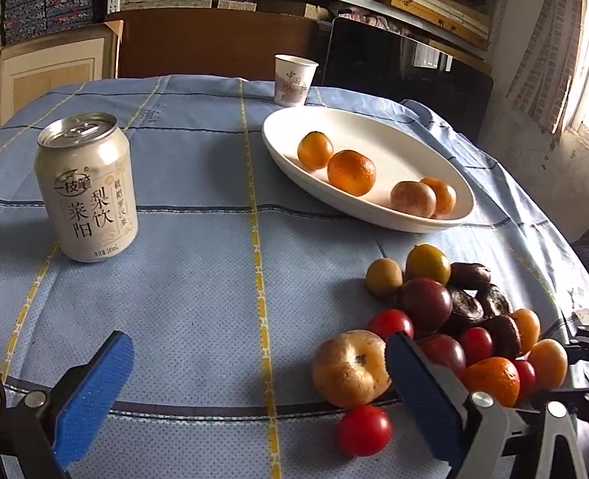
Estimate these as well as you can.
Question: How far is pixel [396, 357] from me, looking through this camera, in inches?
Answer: 4.0

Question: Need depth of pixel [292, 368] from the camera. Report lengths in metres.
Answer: 0.164

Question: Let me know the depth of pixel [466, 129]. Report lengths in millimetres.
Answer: 1427

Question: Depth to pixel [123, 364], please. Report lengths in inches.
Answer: 3.6

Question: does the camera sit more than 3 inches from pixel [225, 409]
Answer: yep

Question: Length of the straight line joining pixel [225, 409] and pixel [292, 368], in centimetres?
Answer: 4.5

